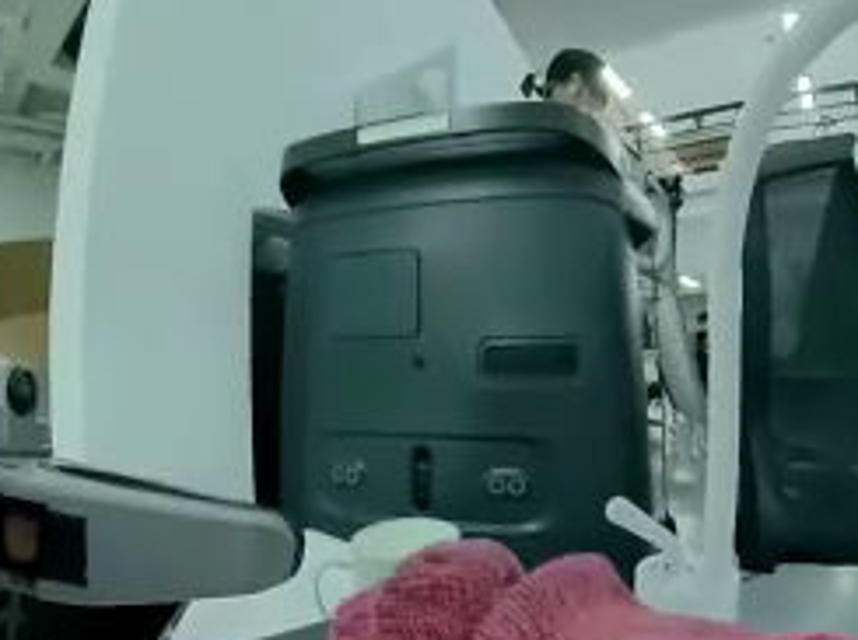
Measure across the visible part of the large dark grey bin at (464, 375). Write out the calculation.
Physical span ≈ 51.4 cm
Opposite edges: (286, 333), (640, 338)
Span in the image = √((640 − 286)² + (338 − 333)²) = 354 px
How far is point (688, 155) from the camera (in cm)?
548.2
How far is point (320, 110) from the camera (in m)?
1.90
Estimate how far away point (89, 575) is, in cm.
11.9
